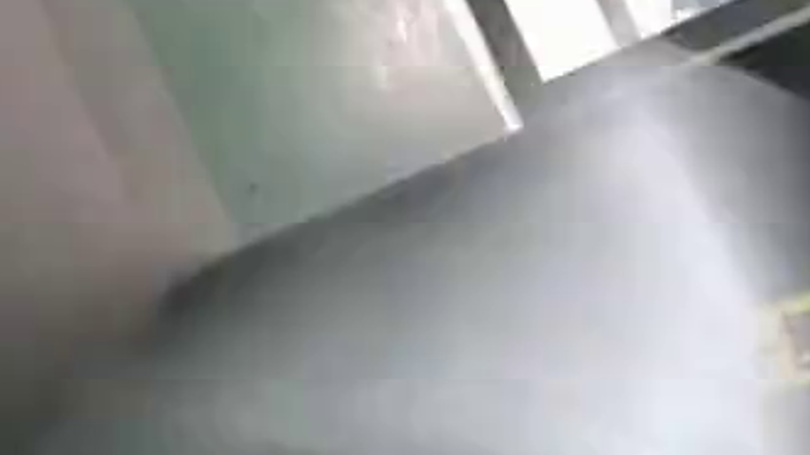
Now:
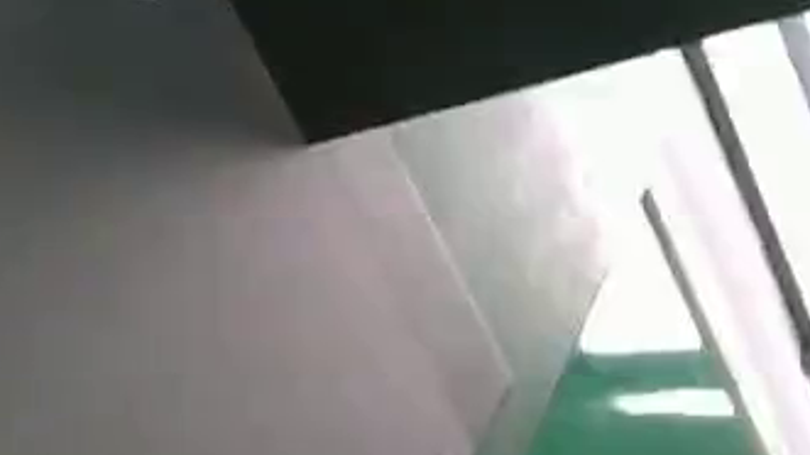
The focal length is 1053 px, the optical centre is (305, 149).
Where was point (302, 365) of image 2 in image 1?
out of view
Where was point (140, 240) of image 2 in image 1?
out of view
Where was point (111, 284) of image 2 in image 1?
out of view
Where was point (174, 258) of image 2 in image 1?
out of view
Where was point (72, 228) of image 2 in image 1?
out of view
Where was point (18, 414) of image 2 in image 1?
out of view
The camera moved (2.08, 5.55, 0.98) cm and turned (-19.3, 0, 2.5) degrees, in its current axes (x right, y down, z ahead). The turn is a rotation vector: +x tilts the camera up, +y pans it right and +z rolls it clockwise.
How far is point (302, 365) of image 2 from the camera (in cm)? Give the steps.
Match in image 1: out of view, so can't triangulate
Depth by eye ≈ 33.2 cm
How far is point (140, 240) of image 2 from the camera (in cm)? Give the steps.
Match in image 1: out of view, so can't triangulate
Depth by eye ≈ 29.1 cm
